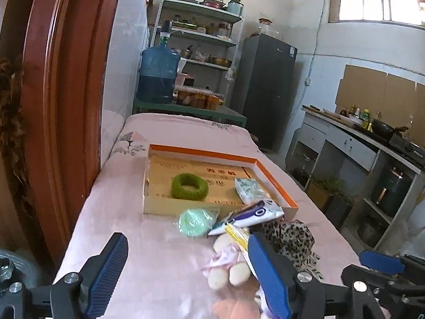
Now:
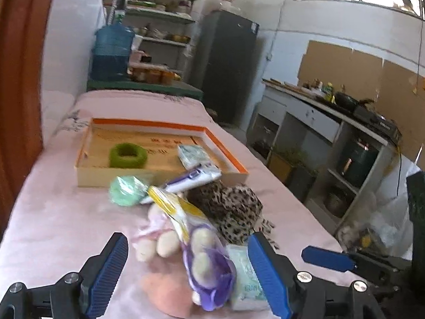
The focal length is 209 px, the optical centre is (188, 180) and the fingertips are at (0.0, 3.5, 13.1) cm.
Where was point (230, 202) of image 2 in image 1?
[288, 237]
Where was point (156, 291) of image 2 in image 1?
[228, 315]
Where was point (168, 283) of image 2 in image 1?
[239, 309]
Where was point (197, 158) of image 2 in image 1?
[253, 192]
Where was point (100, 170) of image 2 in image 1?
[168, 201]
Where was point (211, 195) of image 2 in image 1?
[271, 230]
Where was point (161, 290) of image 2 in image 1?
[232, 315]
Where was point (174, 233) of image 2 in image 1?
[246, 265]
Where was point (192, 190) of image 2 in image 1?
[255, 225]
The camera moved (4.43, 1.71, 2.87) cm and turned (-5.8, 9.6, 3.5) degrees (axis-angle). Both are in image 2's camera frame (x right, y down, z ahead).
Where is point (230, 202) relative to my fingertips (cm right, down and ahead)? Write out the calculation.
In image 1: (288, 237)
Lens distortion: too large to triangulate
Depth ≈ 25.6 cm
Right of the camera = (x − centre x) × depth / focal length = (230 − 188) × 25.6 / 209 = 5.1 cm
Down from the camera = (y − centre y) × depth / focal length = (202 − 180) × 25.6 / 209 = 2.7 cm
Offset = (right, down, depth) − fingertips = (5.1, 2.7, 25.6) − (0.0, 3.5, 13.1) = (5.1, -0.8, 12.5) cm
If I closed now, would that point be between the fingertips? no
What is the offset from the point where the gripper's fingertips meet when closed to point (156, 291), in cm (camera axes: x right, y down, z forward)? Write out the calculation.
In image 1: (228, 315)
Lens distortion: too large to triangulate
Depth ≈ 15.8 cm
Right of the camera ≈ -2.8 cm
Down from the camera ≈ 9.5 cm
Offset = (right, down, depth) − fingertips = (-2.8, 9.5, 15.8) − (0.0, 3.5, 13.1) = (-2.8, 6.0, 2.7) cm
If I closed now, would that point be between the fingertips? no
